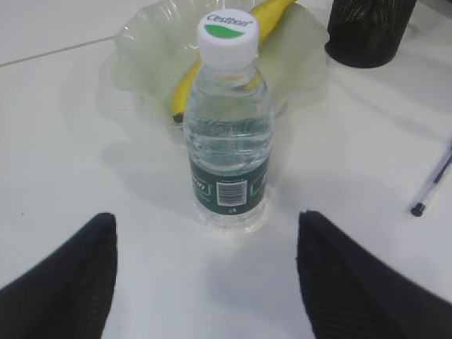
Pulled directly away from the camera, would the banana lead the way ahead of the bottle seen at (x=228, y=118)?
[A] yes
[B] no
A
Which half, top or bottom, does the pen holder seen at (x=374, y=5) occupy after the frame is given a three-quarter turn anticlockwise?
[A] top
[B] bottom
B
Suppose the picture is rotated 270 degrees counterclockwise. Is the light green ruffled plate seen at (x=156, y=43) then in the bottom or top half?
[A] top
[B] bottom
A
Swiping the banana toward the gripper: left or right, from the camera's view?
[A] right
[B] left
B
